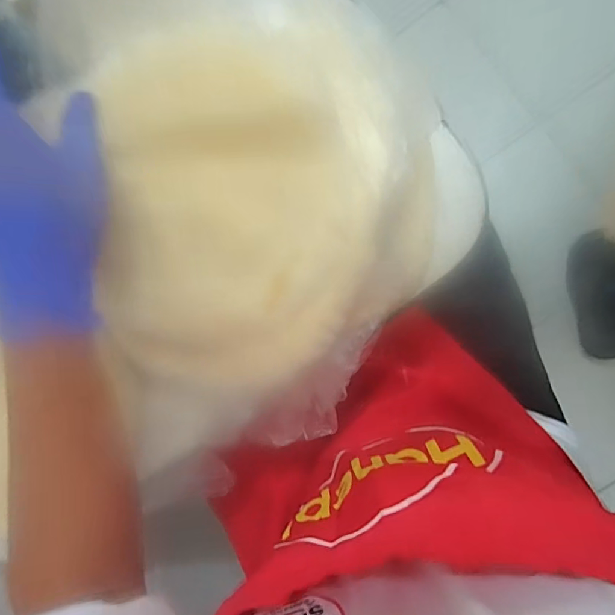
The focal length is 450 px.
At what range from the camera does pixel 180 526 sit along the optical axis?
672 mm

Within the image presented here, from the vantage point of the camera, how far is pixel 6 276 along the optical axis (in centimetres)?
26.9

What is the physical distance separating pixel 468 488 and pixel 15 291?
12.38 inches

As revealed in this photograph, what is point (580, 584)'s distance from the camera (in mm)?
206

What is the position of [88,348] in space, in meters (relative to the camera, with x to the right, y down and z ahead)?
(-0.151, 0.029, 0.308)

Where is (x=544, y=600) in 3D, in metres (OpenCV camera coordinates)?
(0.112, 0.138, 0.201)

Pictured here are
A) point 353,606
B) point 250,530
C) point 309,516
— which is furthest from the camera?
point 250,530

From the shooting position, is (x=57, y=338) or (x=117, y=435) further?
(x=117, y=435)

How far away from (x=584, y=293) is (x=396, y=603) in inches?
38.00

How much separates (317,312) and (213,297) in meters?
0.08

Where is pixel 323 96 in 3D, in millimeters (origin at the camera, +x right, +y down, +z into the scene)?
(11, -145, 336)

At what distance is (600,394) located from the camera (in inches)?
39.73

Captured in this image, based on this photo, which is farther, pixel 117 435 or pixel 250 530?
pixel 250 530

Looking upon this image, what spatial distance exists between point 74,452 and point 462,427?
325mm

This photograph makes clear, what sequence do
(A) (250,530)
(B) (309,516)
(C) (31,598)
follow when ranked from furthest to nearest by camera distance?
(A) (250,530), (B) (309,516), (C) (31,598)

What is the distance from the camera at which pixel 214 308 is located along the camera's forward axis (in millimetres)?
341

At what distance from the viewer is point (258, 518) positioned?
502 mm

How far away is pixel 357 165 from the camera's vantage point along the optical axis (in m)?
0.33

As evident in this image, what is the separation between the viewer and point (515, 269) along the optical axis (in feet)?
3.65

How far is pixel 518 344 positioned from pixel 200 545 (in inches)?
22.28

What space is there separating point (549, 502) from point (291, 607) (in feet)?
0.56

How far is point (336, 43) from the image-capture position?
347 millimetres

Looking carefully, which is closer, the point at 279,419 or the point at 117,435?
the point at 117,435
